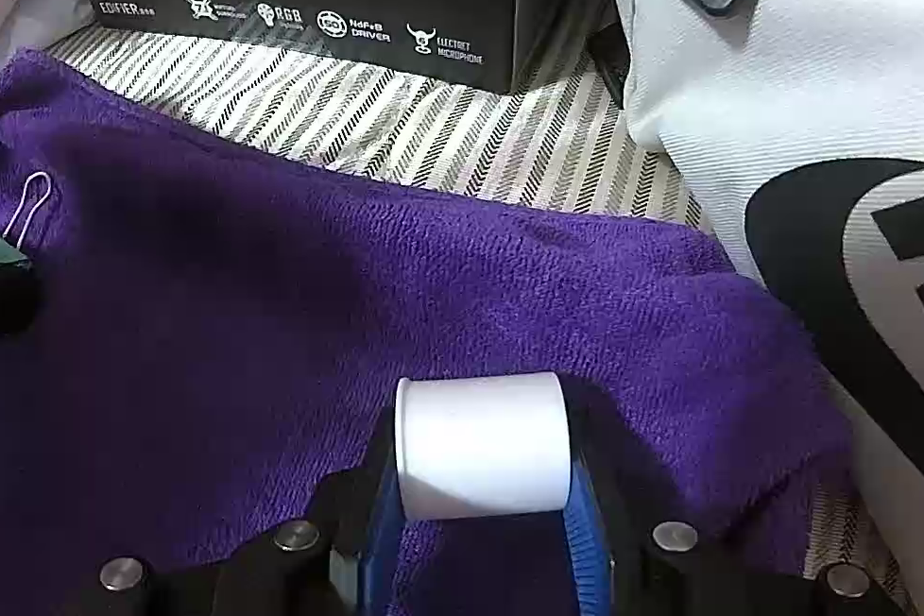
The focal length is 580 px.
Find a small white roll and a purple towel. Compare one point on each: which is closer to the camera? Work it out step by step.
Small white roll: pixel (475, 444), depth ≈ 10.1 cm
Purple towel: pixel (234, 316), depth ≈ 14.1 cm
Depths: 10.1 < 14.1
Closer to the camera: small white roll
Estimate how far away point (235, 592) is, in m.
0.061
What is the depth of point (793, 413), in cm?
9.2
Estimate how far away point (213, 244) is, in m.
0.134
